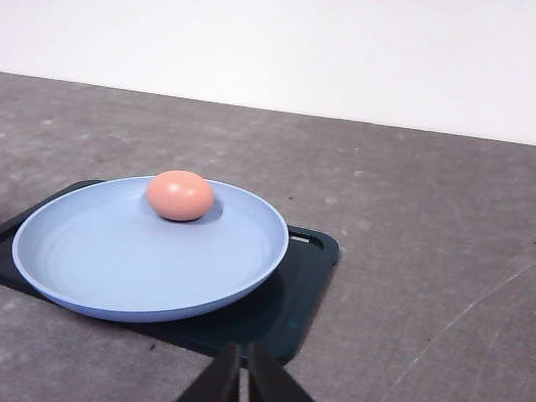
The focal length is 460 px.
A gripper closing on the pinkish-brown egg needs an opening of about 2.3 inches.
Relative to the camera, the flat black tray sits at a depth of 13.9 inches.
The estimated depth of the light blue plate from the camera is 13.7 inches.
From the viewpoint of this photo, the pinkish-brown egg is 15.1 inches away.
